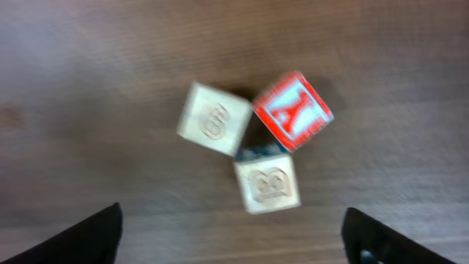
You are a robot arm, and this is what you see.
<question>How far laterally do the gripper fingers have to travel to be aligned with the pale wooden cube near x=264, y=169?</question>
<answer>0.7 in right</answer>
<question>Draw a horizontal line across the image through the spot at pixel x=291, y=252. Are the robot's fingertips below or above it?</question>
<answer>above</answer>
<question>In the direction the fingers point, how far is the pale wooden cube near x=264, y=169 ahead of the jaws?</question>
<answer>1.4 in</answer>
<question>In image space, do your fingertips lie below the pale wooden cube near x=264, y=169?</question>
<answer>yes</answer>
